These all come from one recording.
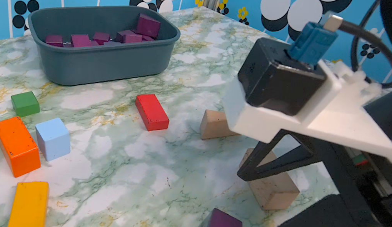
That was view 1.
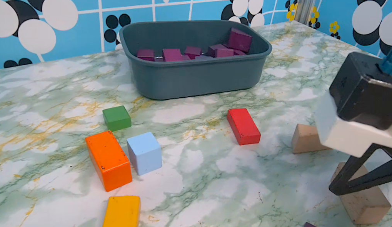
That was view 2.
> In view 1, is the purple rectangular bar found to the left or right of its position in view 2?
left
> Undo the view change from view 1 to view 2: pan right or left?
right
